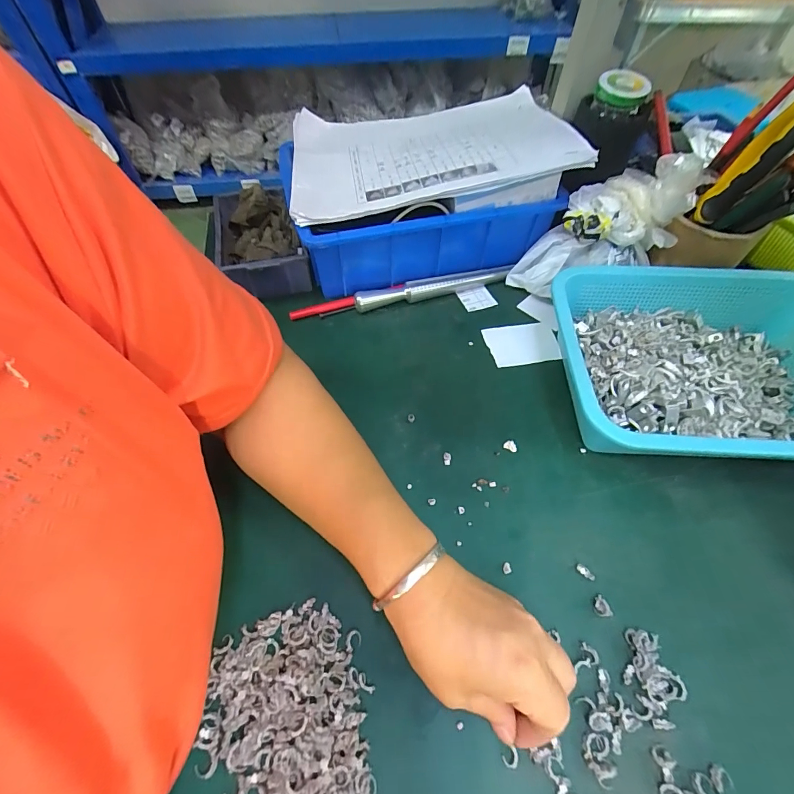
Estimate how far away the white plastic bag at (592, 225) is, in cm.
41.9
